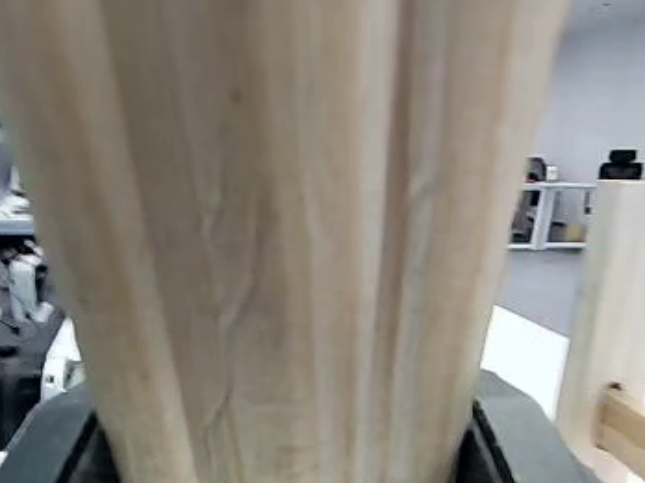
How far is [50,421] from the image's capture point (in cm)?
6.3

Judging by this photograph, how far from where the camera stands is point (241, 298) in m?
0.05

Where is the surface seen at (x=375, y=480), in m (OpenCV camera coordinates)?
(0.006, 0.028, 0.063)

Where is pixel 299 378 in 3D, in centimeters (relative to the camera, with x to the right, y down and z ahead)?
(-0.2, 1.4, 5.7)

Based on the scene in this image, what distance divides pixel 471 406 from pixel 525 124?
0.105 feet

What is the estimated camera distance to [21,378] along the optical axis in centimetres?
33.8

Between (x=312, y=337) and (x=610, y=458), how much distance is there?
0.26 metres

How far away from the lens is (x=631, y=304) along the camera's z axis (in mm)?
273

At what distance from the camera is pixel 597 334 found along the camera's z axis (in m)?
0.27

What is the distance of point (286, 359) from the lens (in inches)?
2.21

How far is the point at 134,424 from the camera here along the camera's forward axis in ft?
0.20

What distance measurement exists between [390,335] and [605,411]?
0.26 m

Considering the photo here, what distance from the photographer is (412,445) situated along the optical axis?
2.47 inches

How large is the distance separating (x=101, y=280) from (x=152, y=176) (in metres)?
0.01

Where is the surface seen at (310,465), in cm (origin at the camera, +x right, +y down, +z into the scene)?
(-0.1, 2.5, 6.1)

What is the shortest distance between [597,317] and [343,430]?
0.25m

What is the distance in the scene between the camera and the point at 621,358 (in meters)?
0.27
